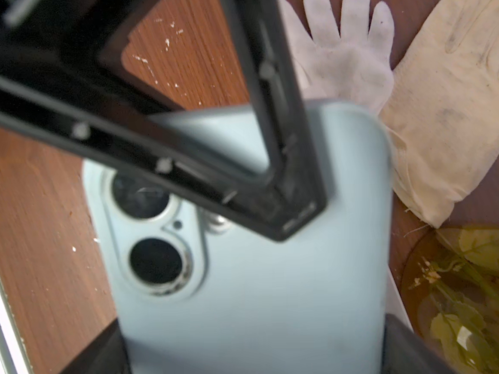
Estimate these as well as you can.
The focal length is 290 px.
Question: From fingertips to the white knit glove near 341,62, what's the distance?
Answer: 28.5 cm.

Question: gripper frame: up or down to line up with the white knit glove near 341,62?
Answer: Up.

